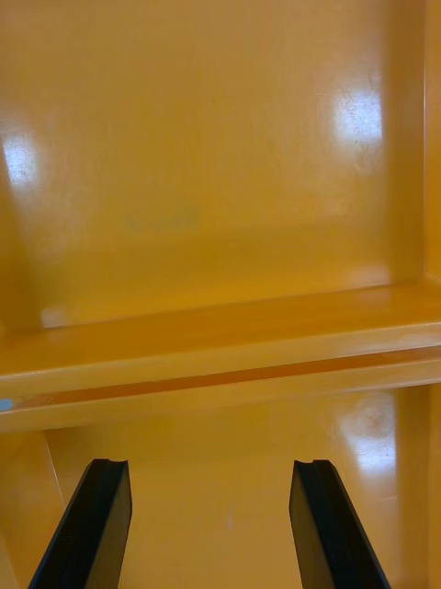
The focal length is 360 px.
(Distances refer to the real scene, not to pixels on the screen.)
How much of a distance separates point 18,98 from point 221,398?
22.2cm

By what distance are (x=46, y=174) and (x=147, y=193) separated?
0.220ft

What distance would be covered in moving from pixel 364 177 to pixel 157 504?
11.76 inches

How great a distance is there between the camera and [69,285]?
0.254m

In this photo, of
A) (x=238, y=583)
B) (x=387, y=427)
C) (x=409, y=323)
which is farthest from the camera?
(x=238, y=583)

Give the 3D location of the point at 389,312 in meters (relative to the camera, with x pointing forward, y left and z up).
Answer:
(0.215, -0.105, -0.011)

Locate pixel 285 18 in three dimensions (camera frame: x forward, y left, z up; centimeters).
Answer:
(21.3, -4.3, 16.4)

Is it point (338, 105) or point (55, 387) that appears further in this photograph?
point (338, 105)

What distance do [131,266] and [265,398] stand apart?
0.124 m

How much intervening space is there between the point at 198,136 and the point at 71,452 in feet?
0.841

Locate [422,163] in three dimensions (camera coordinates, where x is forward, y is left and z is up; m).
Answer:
(0.235, -0.137, 0.085)

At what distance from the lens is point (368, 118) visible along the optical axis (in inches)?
8.96

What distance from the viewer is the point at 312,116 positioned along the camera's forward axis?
0.227m

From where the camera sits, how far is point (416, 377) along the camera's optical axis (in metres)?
0.209

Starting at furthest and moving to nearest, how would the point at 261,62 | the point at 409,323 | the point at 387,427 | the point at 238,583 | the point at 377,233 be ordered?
1. the point at 238,583
2. the point at 387,427
3. the point at 377,233
4. the point at 261,62
5. the point at 409,323

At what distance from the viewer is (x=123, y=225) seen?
0.799 ft

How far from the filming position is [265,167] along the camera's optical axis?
235mm

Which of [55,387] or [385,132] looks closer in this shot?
[55,387]

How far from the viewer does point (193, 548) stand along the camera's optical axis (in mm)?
313

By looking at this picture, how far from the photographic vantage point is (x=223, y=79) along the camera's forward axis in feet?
0.726

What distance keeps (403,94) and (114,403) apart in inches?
10.14

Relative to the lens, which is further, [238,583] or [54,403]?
[238,583]

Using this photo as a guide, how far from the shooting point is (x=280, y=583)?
0.322m
